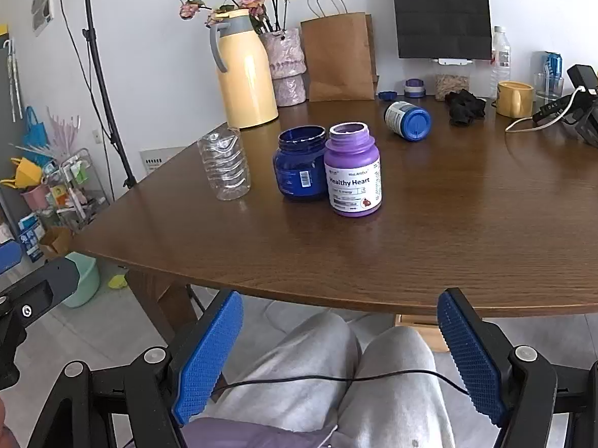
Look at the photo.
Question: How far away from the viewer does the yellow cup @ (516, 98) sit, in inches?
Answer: 23.4 in

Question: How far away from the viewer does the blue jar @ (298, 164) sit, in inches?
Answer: 14.8 in

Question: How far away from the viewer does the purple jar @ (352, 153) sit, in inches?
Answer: 12.9 in

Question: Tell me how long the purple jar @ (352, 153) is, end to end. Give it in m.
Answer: 0.109 m

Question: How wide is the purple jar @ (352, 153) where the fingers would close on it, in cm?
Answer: 5.9 cm

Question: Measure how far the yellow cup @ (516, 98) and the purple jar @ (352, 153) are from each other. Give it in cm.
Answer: 50.4 cm

